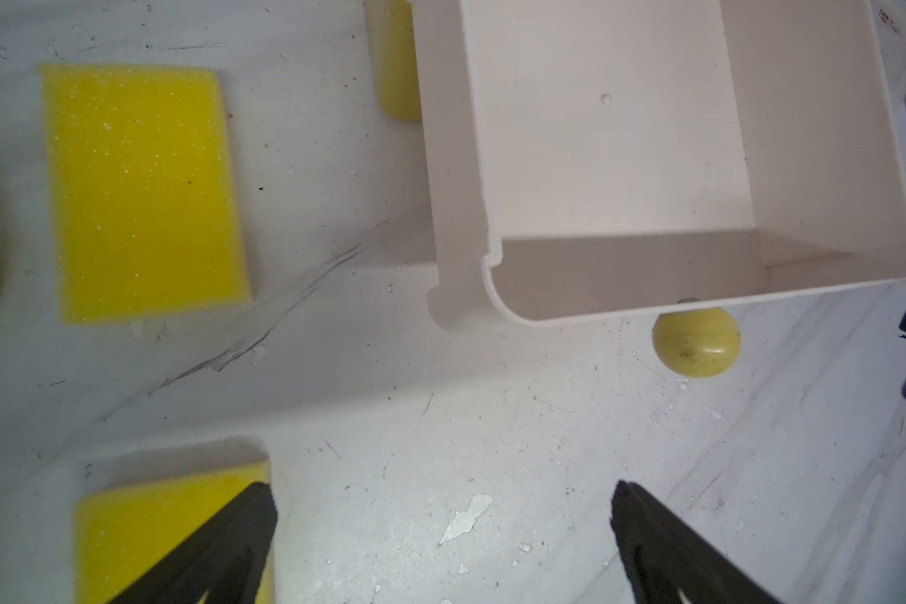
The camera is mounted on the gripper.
Tell me the distance between the camera and the yellow sponge.
(A) 162 millimetres
(B) 352 millimetres
(C) 764 millimetres
A

Gripper-to-yellow sponge alignment offset, please.
(A) left by 142 millimetres, up by 60 millimetres
(B) right by 142 millimetres, up by 60 millimetres
(C) right by 142 millimetres, down by 60 millimetres
(D) left by 142 millimetres, down by 60 millimetres
A

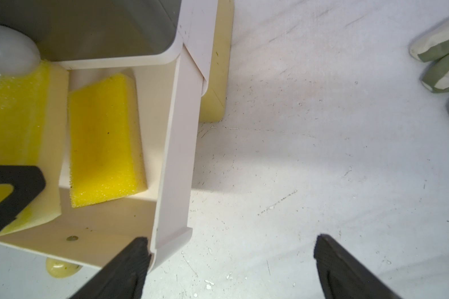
Tell me the distance between the camera and the held sponge at x=4, y=127.
(A) 128 millimetres
(B) 512 millimetres
(C) 256 millimetres
(D) 64 millimetres
A

Gripper-to-held sponge at x=4, y=127 alignment offset, please.
(A) right by 152 millimetres, down by 36 millimetres
(B) left by 152 millimetres, up by 36 millimetres
(C) left by 152 millimetres, down by 36 millimetres
(D) right by 152 millimetres, up by 36 millimetres
B

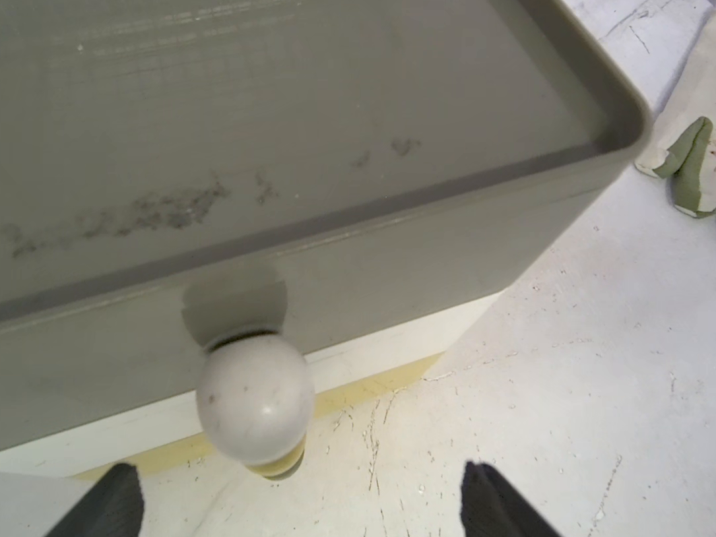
Tell me the distance between the camera and the white knob at x=257, y=405.
(A) 102 millimetres
(B) 25 millimetres
(C) 13 millimetres
(D) 51 millimetres
A

Gripper-to-white knob at x=257, y=405 alignment offset, please.
Left by 11 millimetres, up by 10 millimetres.

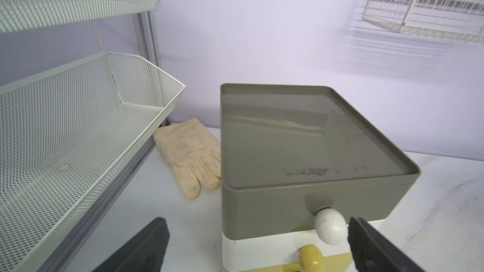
Tell me the distance between the camera and the yellow knob at x=311, y=258.
(A) 205 millimetres
(B) 431 millimetres
A

Gripper-to-white knob at x=329, y=229 alignment offset, please.
(A) left by 62 millimetres, up by 66 millimetres
(B) right by 62 millimetres, up by 66 millimetres
(C) right by 62 millimetres, down by 66 millimetres
(D) left by 62 millimetres, down by 66 millimetres
C

